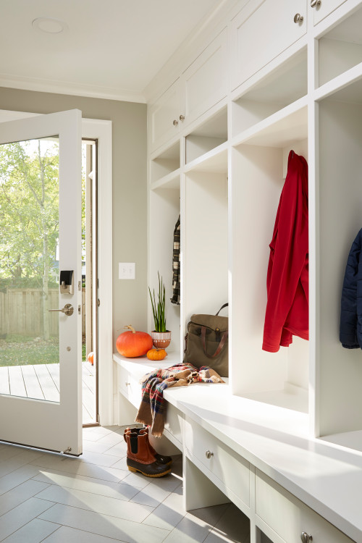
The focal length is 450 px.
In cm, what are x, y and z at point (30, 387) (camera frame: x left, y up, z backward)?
(98, -75, -295)

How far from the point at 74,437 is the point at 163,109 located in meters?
2.28

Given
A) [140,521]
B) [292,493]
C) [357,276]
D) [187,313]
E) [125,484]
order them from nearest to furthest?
[292,493], [357,276], [140,521], [125,484], [187,313]

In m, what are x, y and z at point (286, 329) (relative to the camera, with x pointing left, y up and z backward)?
(-0.49, -0.27, -2.12)

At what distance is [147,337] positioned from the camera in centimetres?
328

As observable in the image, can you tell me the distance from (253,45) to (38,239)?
175cm

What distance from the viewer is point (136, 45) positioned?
2760 mm

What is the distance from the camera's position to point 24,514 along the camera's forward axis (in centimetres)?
212

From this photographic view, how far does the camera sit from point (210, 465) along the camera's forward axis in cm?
189

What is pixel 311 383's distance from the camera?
1.65m

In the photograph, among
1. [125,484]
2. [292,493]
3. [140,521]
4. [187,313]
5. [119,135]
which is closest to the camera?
[292,493]

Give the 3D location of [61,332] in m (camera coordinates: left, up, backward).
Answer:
(0.75, -0.38, -2.83)

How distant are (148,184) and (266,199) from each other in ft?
4.83

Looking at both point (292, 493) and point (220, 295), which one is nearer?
point (292, 493)

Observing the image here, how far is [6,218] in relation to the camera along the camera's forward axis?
3.03m

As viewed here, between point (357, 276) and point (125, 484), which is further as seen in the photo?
point (125, 484)

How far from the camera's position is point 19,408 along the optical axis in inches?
116

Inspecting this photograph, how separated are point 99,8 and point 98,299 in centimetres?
193

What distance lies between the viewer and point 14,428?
296cm

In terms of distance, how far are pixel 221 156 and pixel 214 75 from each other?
1.38 feet

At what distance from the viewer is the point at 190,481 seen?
215cm

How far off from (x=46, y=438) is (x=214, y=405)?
1339mm
